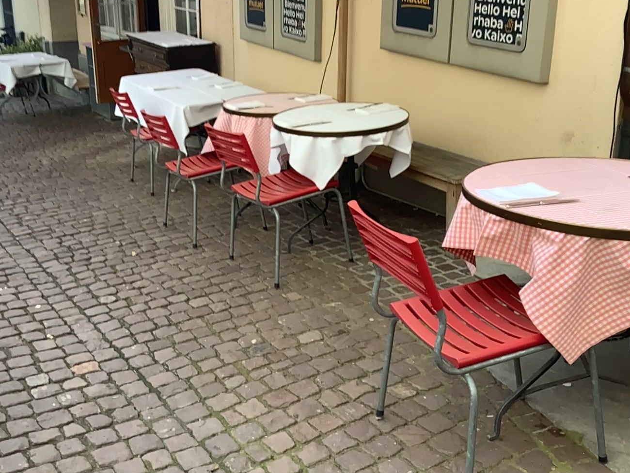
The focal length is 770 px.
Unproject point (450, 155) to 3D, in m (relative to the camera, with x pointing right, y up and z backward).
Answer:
(0.80, 0.48, -4.61)

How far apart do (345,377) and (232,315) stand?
782mm

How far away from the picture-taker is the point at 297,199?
386 centimetres

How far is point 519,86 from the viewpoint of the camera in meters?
3.94

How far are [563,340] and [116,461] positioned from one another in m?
1.36

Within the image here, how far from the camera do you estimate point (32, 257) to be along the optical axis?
4314 mm

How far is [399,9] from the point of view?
15.5 ft

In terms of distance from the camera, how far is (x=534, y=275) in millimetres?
2070

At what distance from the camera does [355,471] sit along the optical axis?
2.30 meters

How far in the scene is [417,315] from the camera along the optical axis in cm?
224

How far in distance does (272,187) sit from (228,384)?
4.29 ft

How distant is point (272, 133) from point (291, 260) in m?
0.68

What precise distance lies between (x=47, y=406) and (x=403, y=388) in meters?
1.24

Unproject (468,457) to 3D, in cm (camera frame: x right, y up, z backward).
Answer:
(45, -65, -233)

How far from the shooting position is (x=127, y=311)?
3.53 meters

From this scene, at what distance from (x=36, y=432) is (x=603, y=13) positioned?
2.86 metres

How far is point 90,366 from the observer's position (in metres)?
3.00

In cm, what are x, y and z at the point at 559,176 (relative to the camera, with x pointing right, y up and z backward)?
(77, 19, -247)
